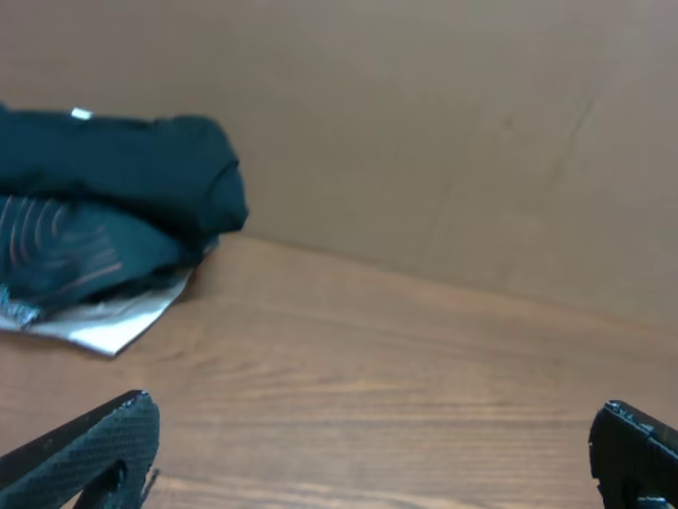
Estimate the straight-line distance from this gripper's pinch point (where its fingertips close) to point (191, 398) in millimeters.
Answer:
314

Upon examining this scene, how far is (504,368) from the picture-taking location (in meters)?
0.526

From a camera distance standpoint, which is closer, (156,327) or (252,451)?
(252,451)

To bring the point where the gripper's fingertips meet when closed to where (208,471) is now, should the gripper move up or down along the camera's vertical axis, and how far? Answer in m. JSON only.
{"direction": "down", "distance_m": 0.114}

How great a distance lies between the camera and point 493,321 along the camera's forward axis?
61.8 centimetres

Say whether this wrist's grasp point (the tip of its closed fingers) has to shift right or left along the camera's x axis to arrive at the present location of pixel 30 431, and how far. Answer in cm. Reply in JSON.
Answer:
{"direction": "left", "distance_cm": 20.8}

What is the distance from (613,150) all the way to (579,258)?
0.558ft

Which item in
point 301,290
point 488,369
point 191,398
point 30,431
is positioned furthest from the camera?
point 301,290

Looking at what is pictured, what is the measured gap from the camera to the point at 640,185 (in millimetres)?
635

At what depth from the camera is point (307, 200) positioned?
2.049 feet

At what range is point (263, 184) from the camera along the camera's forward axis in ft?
2.007

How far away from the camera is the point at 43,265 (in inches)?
14.06

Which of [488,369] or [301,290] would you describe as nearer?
[488,369]

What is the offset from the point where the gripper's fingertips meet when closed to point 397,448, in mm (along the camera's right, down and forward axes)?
(42, 128, 283)

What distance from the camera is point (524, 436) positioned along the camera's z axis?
1.411ft

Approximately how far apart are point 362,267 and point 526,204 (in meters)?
0.253

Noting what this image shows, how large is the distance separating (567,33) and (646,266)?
39.8cm

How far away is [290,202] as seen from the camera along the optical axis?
0.625m

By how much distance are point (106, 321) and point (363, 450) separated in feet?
0.782

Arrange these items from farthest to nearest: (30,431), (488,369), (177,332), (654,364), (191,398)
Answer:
(654,364) → (488,369) → (177,332) → (191,398) → (30,431)

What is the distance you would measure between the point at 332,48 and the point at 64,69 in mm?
304

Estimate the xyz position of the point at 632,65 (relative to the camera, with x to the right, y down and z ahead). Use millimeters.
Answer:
(378, -243, 557)

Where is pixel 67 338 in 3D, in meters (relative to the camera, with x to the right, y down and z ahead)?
(-0.221, 0.069, 0.393)

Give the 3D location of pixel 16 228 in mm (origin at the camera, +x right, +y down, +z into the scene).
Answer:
(-237, -19, 357)

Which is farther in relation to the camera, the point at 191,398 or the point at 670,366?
the point at 670,366

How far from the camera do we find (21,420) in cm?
32.0

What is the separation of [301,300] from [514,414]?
0.862 feet
